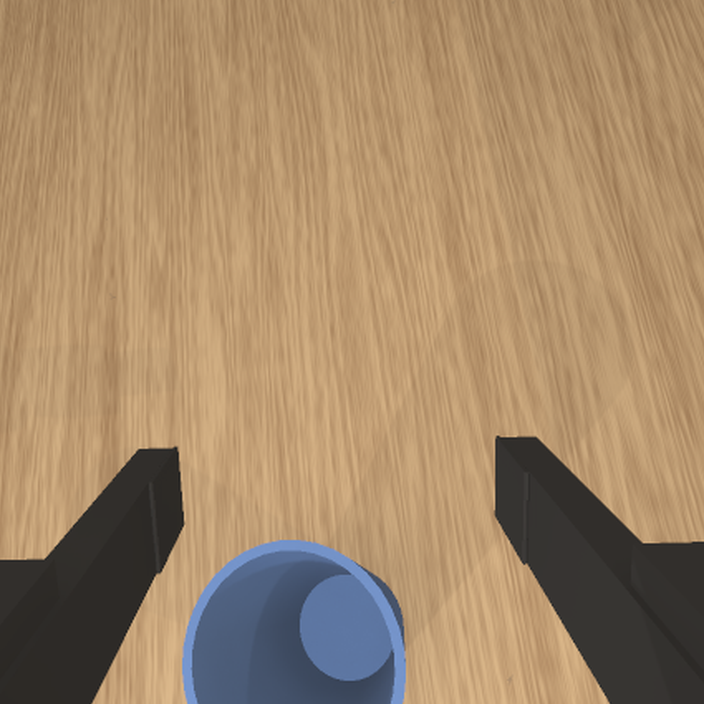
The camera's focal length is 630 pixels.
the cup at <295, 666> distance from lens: 24cm
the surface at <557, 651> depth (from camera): 25cm
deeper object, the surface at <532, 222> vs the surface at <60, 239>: the surface at <60, 239>
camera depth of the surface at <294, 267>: 31cm
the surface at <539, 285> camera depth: 29cm
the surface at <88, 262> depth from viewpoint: 34cm
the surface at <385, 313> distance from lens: 30cm
